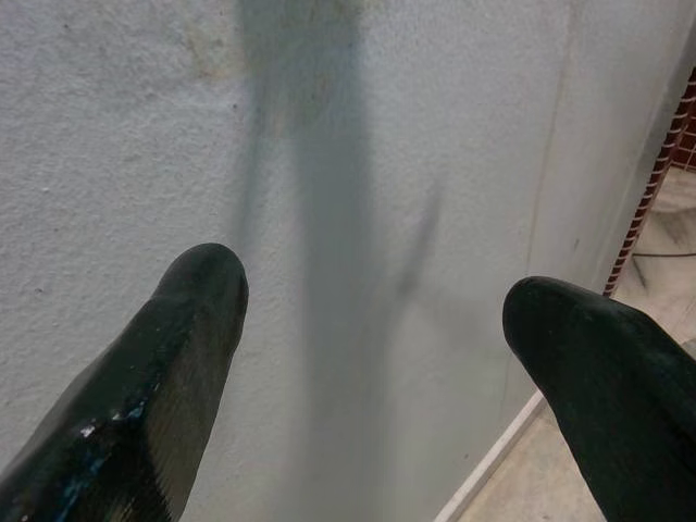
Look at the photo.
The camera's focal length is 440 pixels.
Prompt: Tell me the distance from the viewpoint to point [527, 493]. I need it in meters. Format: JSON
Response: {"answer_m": 0.793}

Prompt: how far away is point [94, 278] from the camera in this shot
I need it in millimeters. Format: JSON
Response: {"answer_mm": 140}

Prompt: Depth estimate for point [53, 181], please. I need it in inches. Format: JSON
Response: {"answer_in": 4.7}

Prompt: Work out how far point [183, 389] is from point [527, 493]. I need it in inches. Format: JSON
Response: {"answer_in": 35.2}

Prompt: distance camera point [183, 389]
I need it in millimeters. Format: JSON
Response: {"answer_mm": 67}

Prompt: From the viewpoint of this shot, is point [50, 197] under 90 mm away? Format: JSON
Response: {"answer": false}

